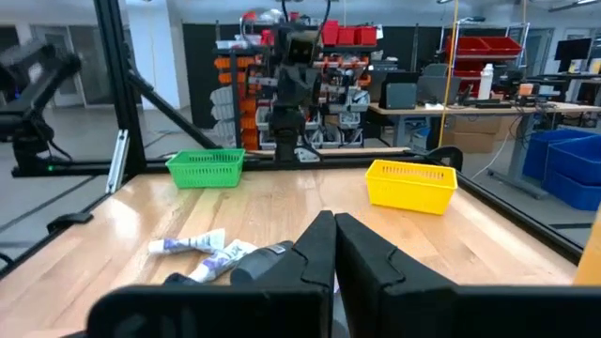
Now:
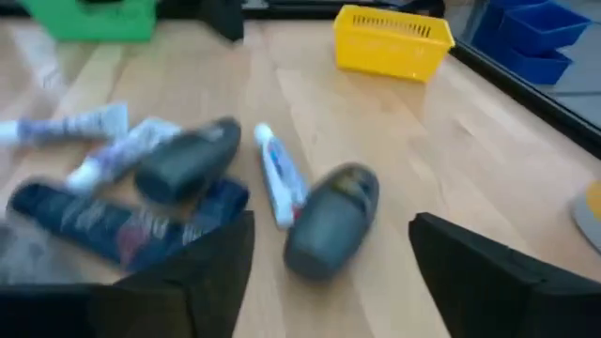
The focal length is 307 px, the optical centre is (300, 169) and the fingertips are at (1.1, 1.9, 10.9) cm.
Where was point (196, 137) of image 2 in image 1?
[269, 249]
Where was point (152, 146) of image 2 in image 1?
[239, 258]
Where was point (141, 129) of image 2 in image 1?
[231, 247]
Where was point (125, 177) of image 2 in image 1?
[221, 276]
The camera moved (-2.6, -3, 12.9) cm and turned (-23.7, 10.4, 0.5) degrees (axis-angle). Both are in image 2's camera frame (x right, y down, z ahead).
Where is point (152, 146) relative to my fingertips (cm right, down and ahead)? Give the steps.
In image 1: (239, 258)
Lens distortion: small
With the camera's turn undone = (239, 258) rotated by (23.7, -10.4, -0.5) degrees = (181, 130)
Shift in x = 181 - 152 = 29 px
Pixels from centre = 181 - 300 = -119 px
Depth = (focal length * move right - pixels from centre * move ahead) / shift = (307 * (-2.6) - (-119) * 12.9) / 29 = (-798.2 - (-1535.1)) / 29 = 736.9 / 29 = 25.4 cm
Right of the camera ~ -12.4 cm
Down from the camera ~ -1.9 cm
From the fingertips = (right, down, depth) - fingertips = (-12.4, -1.9, 25.4) - (1.1, 1.9, 10.9) = (-13.5, -3.8, 14.5) cm
Would the fingertips close on that exact spot? no
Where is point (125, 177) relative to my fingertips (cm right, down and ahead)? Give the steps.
In image 1: (221, 276)
Lens distortion: small
With the camera's turn undone = (221, 276) rotated by (23.7, -10.4, -0.5) degrees = (164, 148)
Shift in x = 164 - 125 = 39 px
Pixels from centre = 164 - 300 = -136 px
Depth = (focal length * move right - pixels from centre * move ahead) / shift = (307 * (-2.6) - (-136) * 12.9) / 39 = (-798.2 - (-1754.4)) / 39 = 956.2 / 39 = 24.5 cm
Right of the camera ~ -14.2 cm
Down from the camera ~ 0.7 cm
From the fingertips = (right, down, depth) - fingertips = (-14.2, 0.7, 24.5) - (1.1, 1.9, 10.9) = (-15.3, -1.2, 13.6) cm
Would the fingertips close on that exact spot? no
